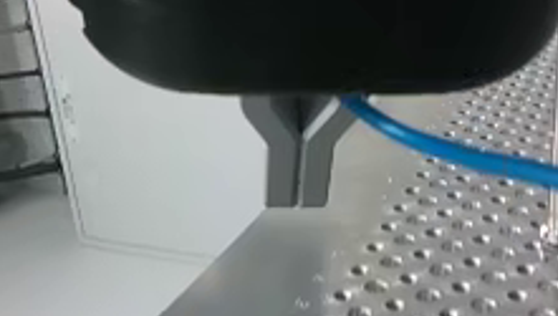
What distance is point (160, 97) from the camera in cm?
154.4

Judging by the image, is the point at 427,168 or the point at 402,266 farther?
the point at 427,168

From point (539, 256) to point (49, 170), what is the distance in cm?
186.2

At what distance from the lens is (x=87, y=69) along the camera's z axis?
5.223 feet

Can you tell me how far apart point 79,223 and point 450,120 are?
1441 mm

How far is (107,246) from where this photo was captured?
5.839 ft

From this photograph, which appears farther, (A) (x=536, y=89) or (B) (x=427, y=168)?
(A) (x=536, y=89)

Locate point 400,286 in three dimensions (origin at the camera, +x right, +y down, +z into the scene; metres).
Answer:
(0.047, 0.050, 0.299)

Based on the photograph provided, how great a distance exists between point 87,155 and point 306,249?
4.679 feet

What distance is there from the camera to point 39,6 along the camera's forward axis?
1577 mm

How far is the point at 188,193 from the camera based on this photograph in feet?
5.293

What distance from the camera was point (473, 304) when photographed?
0.287 meters

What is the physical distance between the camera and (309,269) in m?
0.316

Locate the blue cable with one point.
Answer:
[554, 178]

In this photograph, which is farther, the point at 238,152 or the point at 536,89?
the point at 238,152

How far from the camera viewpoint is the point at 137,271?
1.674m

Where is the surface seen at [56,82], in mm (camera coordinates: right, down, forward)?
(-482, -164, 1640)

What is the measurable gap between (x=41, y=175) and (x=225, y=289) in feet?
6.105
